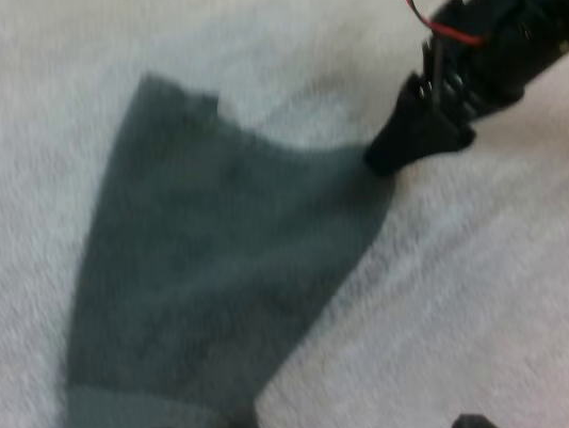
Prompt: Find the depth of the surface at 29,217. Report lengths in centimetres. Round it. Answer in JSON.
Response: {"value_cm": 37}

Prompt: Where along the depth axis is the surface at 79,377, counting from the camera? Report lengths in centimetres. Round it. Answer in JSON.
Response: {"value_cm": 33}

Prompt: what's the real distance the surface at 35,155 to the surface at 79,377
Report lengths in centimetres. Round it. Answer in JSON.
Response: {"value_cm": 14}

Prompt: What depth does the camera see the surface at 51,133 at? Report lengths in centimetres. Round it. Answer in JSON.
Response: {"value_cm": 41}

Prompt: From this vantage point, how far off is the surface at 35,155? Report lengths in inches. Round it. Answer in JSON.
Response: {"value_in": 16}

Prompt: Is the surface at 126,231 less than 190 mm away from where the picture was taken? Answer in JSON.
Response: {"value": false}

